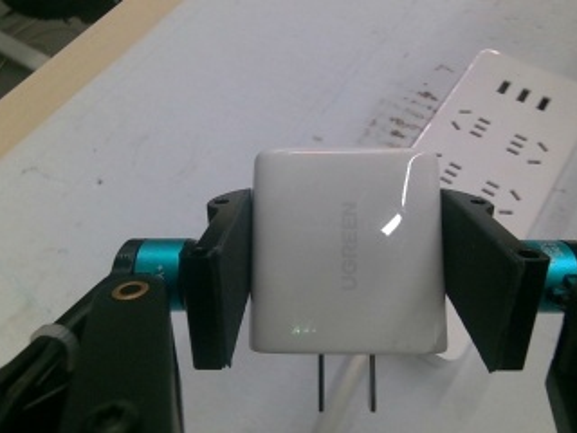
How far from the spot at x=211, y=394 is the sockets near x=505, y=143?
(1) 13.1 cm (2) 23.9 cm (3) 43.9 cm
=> 2
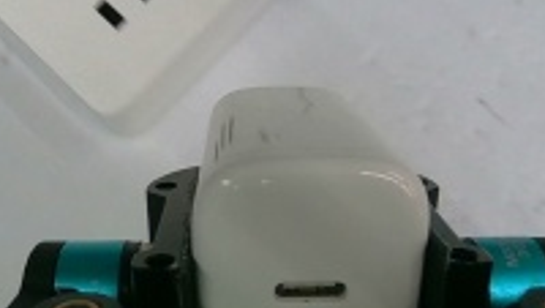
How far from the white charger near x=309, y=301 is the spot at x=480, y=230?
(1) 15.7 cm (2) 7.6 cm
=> 1
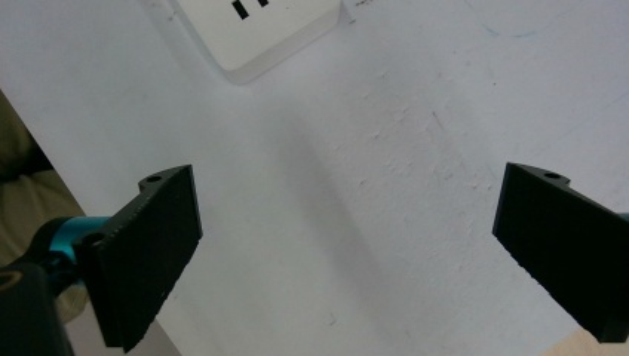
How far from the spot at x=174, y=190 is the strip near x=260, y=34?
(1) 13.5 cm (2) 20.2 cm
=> 1
